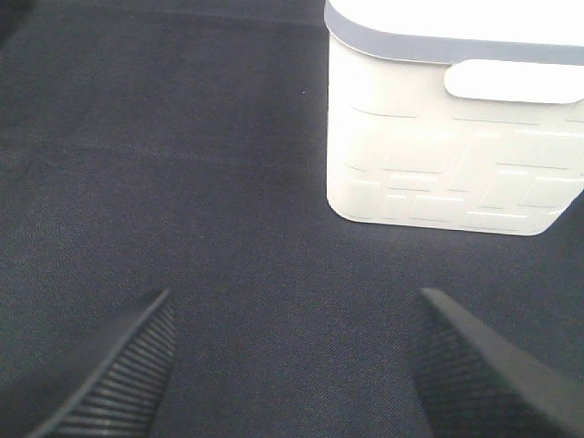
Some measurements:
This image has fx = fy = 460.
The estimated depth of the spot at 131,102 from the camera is 55.9 centimeters.
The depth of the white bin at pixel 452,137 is 34.3 centimeters.
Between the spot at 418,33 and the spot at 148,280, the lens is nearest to the spot at 418,33.
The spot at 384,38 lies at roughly 27.9 centimeters from the camera.
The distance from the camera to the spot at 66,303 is 38.8 centimeters.
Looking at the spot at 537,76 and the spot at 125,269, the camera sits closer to the spot at 537,76.
